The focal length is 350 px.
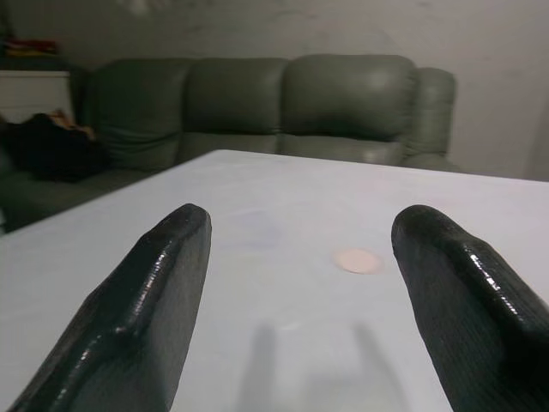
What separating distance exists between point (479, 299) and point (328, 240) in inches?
12.62

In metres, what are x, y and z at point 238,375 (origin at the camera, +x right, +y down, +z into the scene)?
(-0.022, 0.104, 0.212)

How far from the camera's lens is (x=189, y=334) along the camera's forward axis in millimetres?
82

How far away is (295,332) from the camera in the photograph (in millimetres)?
247

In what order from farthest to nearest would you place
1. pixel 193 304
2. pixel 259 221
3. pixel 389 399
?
pixel 259 221
pixel 389 399
pixel 193 304

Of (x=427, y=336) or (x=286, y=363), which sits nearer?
(x=427, y=336)

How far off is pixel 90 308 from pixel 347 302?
24.7 centimetres

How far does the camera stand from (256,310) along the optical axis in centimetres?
27.0

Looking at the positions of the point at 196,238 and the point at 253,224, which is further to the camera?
the point at 253,224

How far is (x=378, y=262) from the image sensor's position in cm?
34.1

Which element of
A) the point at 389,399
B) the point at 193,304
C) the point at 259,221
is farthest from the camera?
the point at 259,221

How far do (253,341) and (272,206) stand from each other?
0.26 metres

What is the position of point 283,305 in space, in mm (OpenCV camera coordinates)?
(6, 80, 276)

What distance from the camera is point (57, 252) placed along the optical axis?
35.1cm

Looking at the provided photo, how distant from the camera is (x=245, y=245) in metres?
0.37

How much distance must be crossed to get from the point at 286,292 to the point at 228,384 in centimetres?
10.0

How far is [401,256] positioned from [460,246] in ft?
0.09

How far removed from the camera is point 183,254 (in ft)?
0.24

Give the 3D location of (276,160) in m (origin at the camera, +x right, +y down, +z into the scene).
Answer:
(0.003, -0.104, 0.841)

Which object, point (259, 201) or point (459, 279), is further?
point (259, 201)

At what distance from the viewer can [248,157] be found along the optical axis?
2.802 ft

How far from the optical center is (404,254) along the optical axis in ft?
0.32

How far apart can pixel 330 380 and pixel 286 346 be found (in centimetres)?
3.8
